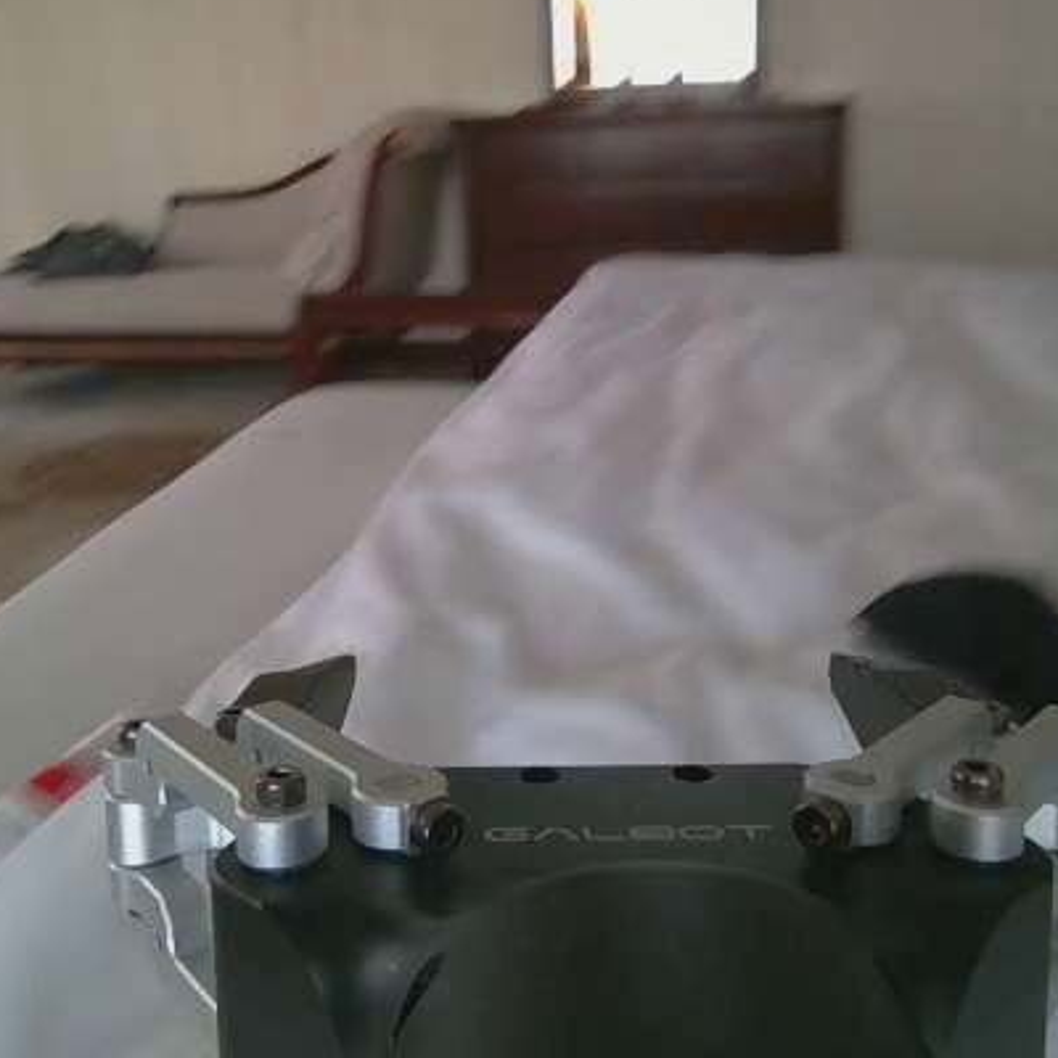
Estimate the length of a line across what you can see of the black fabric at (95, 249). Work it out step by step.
Physical size ≈ 48.7 cm
Endpoints: (16, 255), (153, 246)
Size in pixels = √((153 - 16)² + (255 - 246)²) = 137 px
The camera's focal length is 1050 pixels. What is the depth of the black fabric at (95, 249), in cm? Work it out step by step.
Depth = focal length · physical size / size in pixels = 1050 · 48.7 / 137 = 373.2 cm
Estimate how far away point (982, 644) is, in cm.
42.5
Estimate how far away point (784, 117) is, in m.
2.981
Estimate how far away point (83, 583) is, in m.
1.030
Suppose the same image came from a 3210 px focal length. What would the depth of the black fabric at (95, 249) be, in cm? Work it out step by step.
Depth = focal length · physical size / size in pixels = 3210 · 48.7 / 137 = 1141.1 cm
